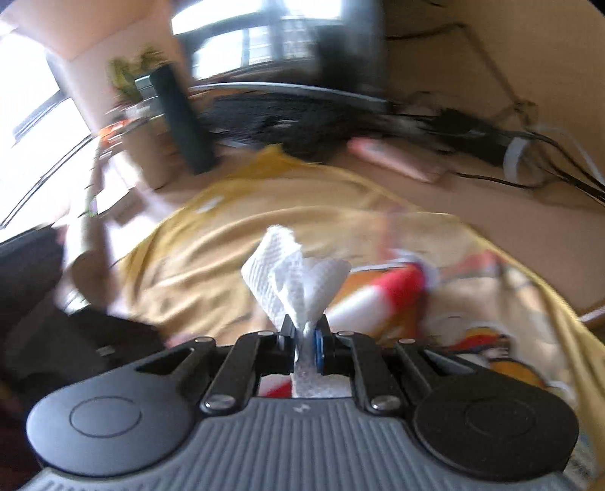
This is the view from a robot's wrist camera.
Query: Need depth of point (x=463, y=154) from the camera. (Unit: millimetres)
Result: 328 mm
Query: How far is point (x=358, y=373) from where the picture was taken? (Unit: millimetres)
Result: 71 mm
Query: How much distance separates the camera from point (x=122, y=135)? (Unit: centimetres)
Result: 39.3 cm
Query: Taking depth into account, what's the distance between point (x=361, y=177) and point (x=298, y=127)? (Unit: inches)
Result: 5.7 in
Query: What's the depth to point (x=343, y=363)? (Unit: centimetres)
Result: 9.1 cm
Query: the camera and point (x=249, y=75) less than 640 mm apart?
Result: yes
